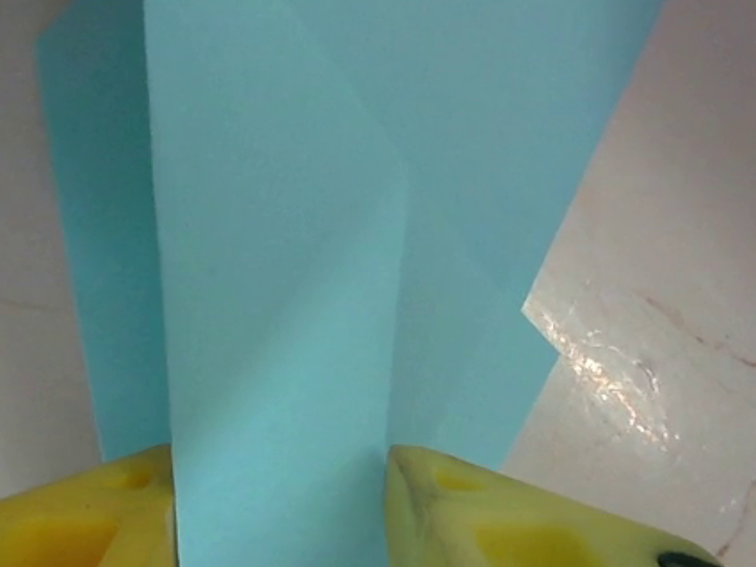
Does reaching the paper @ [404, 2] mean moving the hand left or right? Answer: Right
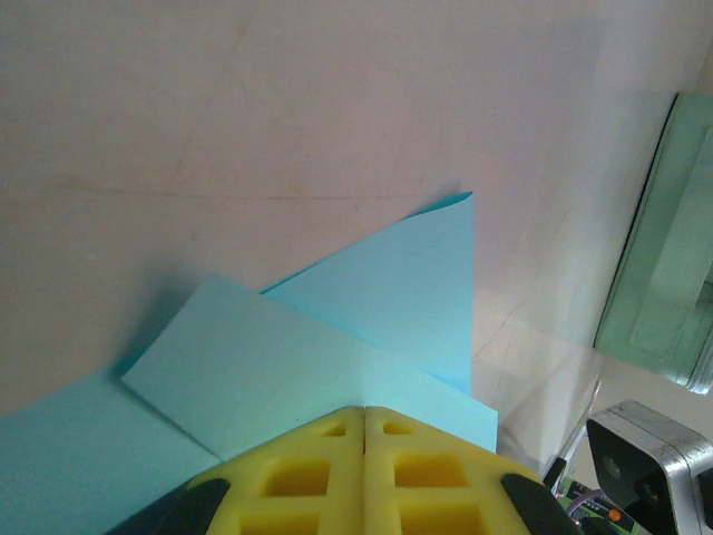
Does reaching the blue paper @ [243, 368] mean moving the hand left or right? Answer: Left
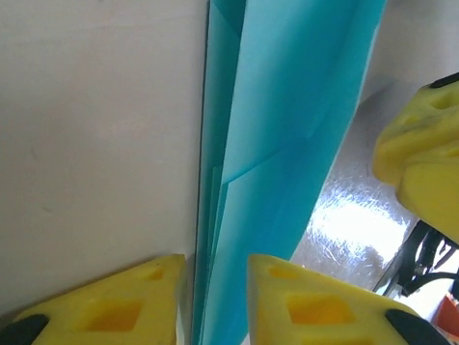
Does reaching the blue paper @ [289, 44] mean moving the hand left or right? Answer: Right
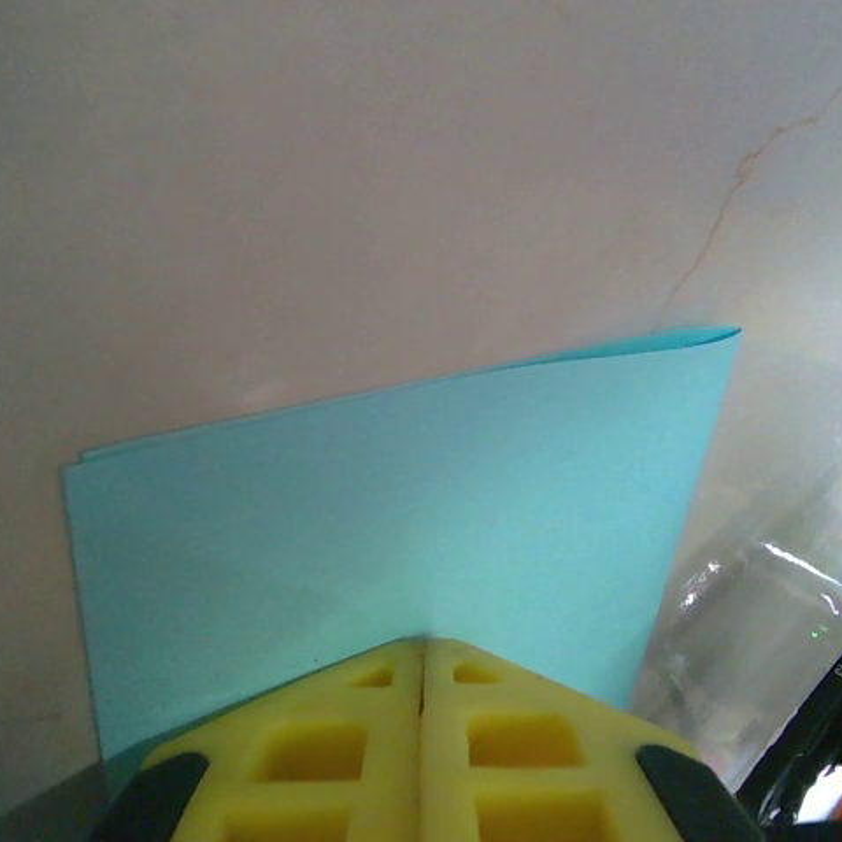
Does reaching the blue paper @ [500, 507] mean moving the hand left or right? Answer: Right
